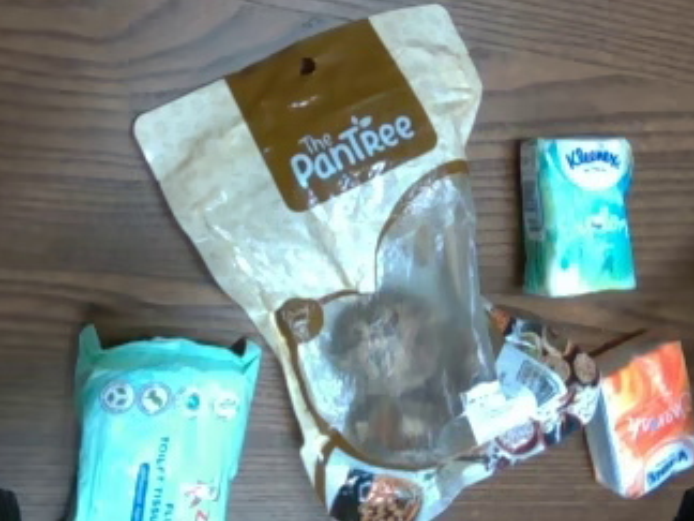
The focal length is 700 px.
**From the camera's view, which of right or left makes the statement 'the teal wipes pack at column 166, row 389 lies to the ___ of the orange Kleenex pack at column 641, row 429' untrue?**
right

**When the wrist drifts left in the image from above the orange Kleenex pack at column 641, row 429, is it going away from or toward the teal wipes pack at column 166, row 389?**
toward

